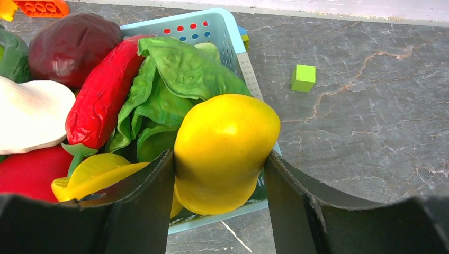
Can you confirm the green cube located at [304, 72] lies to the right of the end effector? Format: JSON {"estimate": true}
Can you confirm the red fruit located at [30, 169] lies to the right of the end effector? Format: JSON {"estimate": false}
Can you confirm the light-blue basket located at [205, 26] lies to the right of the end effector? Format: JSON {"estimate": false}
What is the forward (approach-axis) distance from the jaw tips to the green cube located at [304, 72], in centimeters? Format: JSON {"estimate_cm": 15.5}
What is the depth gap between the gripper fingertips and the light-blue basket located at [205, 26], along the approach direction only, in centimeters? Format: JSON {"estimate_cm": 17.6}
